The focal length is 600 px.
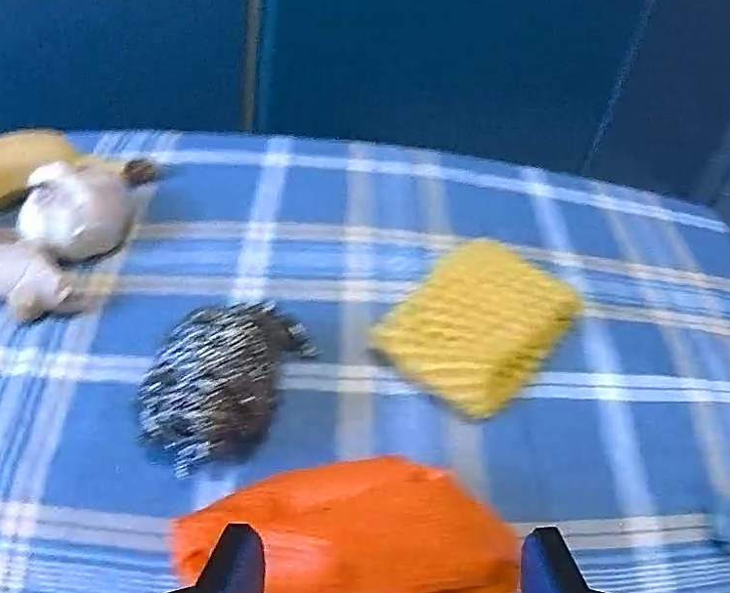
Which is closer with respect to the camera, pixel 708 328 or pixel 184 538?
pixel 184 538

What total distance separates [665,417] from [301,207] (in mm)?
199

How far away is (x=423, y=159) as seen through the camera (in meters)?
0.354

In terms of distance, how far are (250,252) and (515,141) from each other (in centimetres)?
54.7

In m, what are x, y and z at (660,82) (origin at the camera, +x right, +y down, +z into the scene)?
(0.403, -0.314, 0.737)

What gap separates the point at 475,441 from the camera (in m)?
0.214

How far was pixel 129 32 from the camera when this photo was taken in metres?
0.467

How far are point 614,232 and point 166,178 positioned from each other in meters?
0.254

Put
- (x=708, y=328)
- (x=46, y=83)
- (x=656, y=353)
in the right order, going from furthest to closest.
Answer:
(x=46, y=83) → (x=708, y=328) → (x=656, y=353)

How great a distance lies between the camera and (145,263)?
26.4cm

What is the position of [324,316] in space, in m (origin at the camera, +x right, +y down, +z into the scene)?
(-0.017, 0.008, 0.250)

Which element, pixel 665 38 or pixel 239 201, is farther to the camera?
pixel 665 38

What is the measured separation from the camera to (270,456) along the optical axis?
7.89 inches

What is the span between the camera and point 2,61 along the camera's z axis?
42.7cm

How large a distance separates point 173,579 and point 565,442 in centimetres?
15.1

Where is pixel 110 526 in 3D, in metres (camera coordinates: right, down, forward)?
(-0.084, 0.072, 0.173)

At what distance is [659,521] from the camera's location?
195 mm

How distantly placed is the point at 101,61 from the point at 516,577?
51.3cm

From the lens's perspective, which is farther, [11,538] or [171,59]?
[171,59]

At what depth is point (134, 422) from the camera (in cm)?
20.3

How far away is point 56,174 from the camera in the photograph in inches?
9.85

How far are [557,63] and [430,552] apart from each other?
0.661m

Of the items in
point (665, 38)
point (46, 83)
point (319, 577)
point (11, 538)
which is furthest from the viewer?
point (665, 38)
